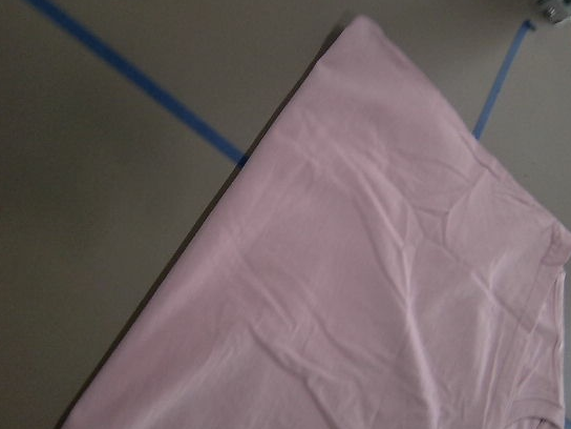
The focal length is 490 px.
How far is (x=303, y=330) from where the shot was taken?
1.168ft

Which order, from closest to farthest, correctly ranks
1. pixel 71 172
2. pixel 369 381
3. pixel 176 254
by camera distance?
pixel 71 172, pixel 176 254, pixel 369 381

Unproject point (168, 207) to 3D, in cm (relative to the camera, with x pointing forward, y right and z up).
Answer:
(32.3, -7.7, 0.4)

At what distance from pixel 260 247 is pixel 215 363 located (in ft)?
0.280

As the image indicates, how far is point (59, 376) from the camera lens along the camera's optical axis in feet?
0.892

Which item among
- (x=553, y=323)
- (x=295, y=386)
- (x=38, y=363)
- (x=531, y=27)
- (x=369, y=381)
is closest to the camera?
(x=38, y=363)

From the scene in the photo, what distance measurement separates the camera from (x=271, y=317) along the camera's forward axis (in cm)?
34.5

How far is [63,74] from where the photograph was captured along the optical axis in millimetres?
308

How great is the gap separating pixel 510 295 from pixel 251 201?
11.60 inches

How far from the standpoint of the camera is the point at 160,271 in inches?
12.27

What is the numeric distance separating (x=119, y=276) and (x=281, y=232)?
0.120m

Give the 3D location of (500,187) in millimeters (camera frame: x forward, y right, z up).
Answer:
(507, 224, 28)

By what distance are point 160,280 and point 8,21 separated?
0.591 ft

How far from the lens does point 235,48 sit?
0.376m

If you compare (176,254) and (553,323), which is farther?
(553,323)

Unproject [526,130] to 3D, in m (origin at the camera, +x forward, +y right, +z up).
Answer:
(0.553, 0.274, 0.095)

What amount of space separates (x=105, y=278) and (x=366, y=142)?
0.242m

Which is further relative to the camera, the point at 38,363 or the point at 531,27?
the point at 531,27

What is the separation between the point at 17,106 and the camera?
0.290 meters

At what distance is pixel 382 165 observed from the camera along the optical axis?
16.84 inches

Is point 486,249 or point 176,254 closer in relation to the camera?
point 176,254

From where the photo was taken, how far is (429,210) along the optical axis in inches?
17.57

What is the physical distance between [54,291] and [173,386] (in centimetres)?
9.1
